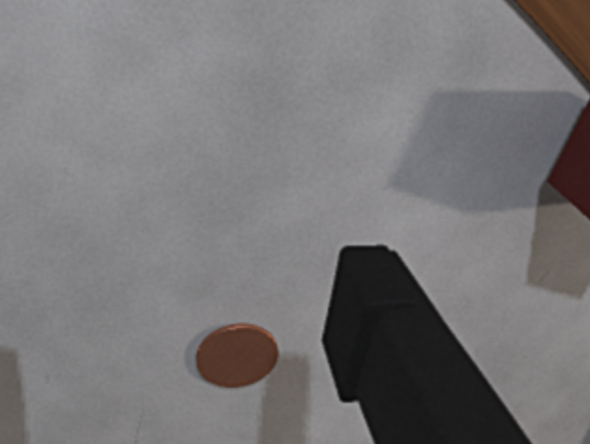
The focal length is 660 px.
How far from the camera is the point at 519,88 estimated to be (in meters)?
0.168

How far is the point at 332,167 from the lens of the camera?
0.548 ft

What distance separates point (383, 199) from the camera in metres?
0.175

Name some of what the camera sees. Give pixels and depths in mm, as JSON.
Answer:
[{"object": "coin", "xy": [236, 355], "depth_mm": 189}]

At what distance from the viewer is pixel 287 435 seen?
8.49 inches
